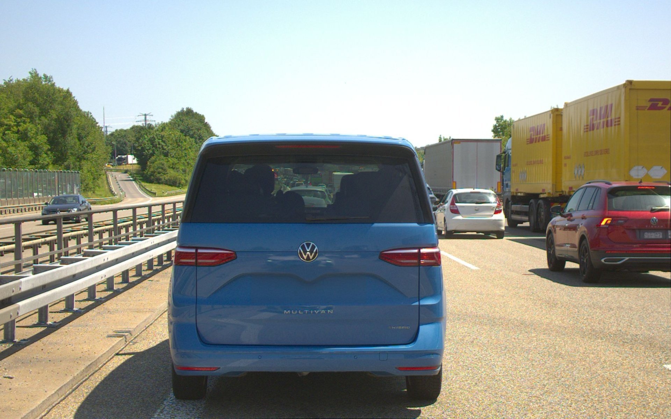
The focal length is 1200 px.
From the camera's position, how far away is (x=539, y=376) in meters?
9.65

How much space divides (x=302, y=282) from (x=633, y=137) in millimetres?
22166

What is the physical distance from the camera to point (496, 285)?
60.8 ft

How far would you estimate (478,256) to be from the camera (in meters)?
26.0

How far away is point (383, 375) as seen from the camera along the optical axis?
7.64m

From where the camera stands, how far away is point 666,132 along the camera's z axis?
93.5 feet

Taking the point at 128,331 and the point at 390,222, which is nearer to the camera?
the point at 390,222

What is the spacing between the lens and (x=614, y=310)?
14.9 meters

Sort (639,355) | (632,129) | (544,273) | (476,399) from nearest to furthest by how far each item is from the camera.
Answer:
(476,399)
(639,355)
(544,273)
(632,129)

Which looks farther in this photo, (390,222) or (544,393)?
(544,393)

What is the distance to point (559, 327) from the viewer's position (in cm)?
1299

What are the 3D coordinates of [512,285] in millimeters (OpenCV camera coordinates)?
(2783, 1245, 18619)

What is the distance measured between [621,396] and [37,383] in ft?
13.9

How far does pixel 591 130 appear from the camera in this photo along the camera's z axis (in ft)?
109

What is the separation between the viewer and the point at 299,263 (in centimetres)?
771

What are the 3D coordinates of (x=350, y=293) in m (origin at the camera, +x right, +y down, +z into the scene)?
(0.11, 0.56, 7.73)

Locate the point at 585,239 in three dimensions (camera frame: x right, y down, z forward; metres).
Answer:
(3.88, 0.52, 18.42)

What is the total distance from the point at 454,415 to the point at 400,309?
0.86 metres

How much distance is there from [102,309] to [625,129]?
18778mm

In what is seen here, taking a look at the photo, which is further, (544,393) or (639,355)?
(639,355)

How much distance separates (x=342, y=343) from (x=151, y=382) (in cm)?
224

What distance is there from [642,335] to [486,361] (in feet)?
8.66

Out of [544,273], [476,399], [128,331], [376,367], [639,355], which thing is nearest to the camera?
[376,367]
